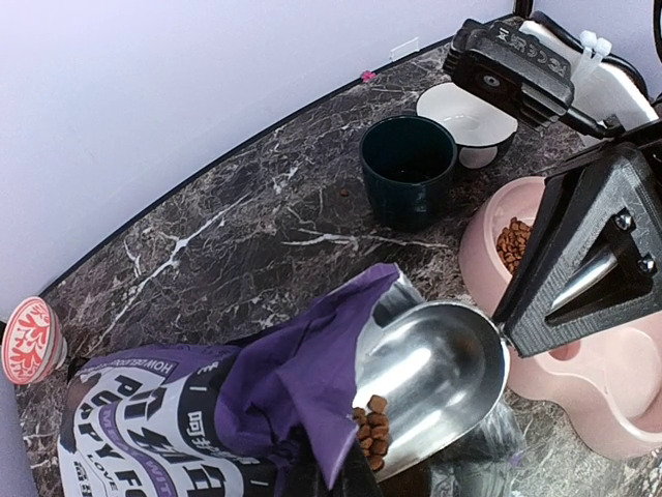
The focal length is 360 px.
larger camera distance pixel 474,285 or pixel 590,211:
pixel 474,285
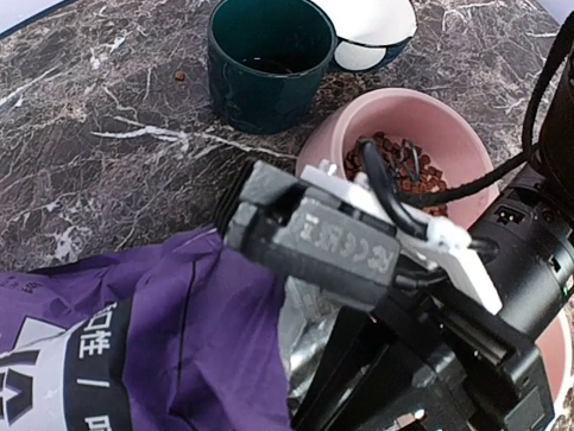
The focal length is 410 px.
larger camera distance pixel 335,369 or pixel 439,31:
pixel 439,31
